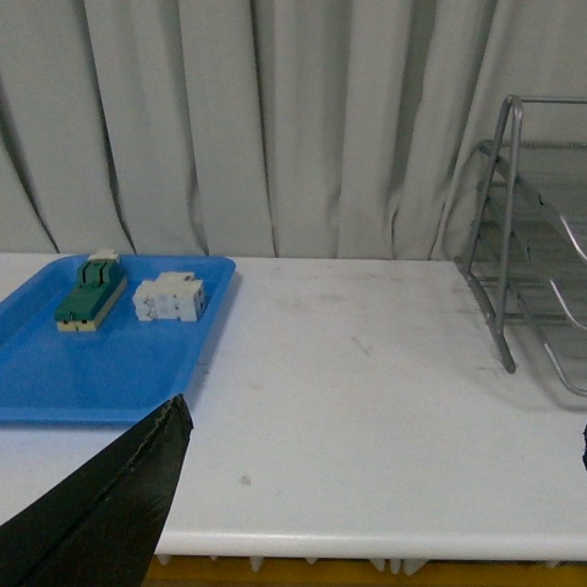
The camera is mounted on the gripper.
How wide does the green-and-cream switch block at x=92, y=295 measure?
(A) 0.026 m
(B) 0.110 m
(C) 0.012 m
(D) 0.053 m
D
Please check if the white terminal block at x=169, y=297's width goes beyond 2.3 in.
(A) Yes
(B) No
A
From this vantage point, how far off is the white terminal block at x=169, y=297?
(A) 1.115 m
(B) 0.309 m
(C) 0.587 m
C
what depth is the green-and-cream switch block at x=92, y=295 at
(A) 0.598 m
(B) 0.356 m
A
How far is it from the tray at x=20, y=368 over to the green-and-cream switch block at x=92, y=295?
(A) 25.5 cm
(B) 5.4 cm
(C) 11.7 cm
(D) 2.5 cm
C
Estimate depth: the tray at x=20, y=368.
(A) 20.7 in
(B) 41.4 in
A
